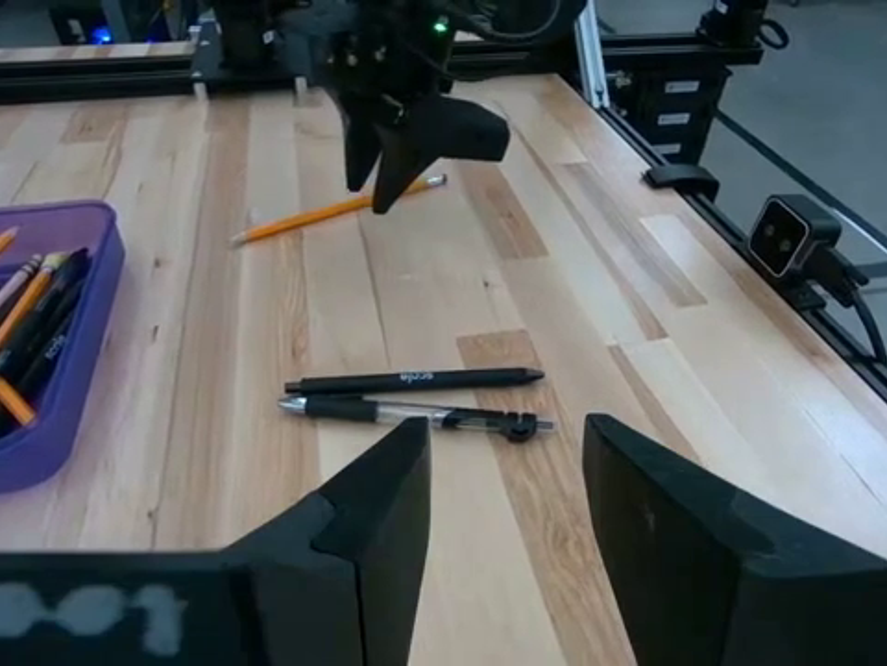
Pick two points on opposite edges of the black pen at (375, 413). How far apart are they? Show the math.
Physical span ≈ 14.7 cm
Opposite edges: (279, 404), (552, 430)
Span in pixels = √((552 − 279)² + (430 − 404)²) = 274 px
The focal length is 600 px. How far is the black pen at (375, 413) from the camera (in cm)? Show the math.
Depth = focal length × physical span / span in pixels = 600 × 14.7 / 274 = 32.2 cm
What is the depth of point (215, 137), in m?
0.572
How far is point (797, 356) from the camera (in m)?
0.374
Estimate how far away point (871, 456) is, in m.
0.318
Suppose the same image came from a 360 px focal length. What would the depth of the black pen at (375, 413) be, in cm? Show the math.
Depth = focal length × physical span / span in pixels = 360 × 14.7 / 274 = 19.3 cm
